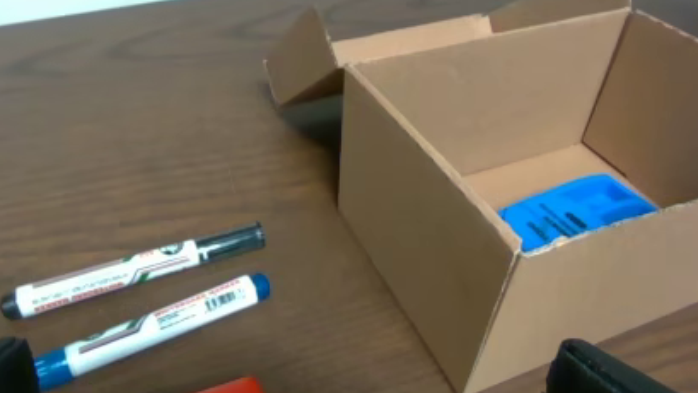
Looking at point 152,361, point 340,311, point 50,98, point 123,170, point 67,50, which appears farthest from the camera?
point 67,50

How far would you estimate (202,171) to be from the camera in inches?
14.29

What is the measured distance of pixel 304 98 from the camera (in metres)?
0.347

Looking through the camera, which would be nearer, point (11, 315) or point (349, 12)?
point (11, 315)

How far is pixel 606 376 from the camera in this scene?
0.278ft

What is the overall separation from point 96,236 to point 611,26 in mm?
332

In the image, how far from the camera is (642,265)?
0.237 meters

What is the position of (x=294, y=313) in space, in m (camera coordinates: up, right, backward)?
(-0.060, -0.029, -0.286)

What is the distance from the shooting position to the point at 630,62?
356mm

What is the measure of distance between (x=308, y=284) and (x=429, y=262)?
0.249 ft

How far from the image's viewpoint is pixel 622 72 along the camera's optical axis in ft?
1.193

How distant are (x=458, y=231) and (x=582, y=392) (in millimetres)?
135

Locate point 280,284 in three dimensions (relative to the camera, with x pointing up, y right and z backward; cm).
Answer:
(-4.7, -3.8, -29.9)

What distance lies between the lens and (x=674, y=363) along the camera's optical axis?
0.282 meters

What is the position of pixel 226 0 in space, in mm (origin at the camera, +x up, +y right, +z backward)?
(206, -130, -566)

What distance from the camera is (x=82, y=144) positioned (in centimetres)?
37.5

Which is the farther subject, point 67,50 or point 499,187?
point 67,50

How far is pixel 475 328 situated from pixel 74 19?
0.493 m

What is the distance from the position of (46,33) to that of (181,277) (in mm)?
348

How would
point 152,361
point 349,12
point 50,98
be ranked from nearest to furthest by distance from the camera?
1. point 152,361
2. point 50,98
3. point 349,12

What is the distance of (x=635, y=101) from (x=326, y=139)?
19.7cm

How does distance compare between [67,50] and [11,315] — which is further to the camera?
[67,50]

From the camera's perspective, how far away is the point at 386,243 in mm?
291
